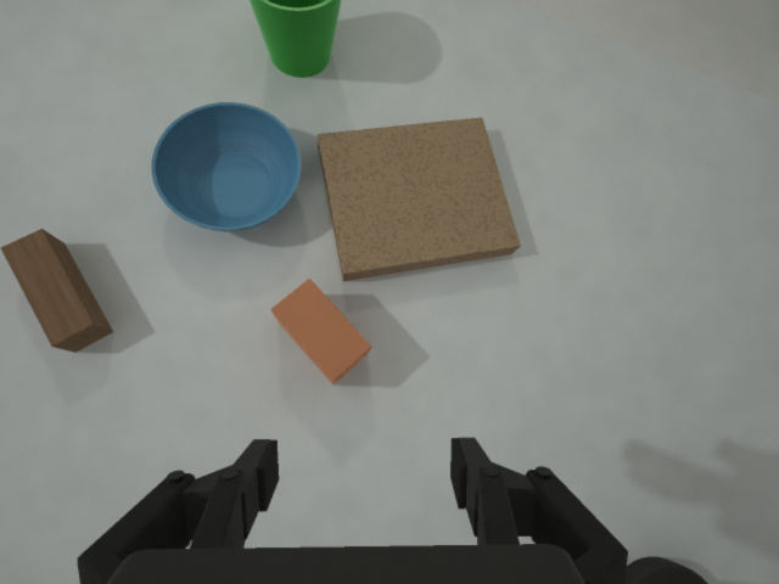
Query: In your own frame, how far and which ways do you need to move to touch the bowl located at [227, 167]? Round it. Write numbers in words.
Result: Five inches to the left, five inches up and twelve inches forward
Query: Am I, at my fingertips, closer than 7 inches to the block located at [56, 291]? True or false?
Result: False
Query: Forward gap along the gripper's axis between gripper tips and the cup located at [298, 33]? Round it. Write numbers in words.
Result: Eleven inches
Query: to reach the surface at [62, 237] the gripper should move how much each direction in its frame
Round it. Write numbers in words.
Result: Eleven inches to the left, two inches up and ten inches forward
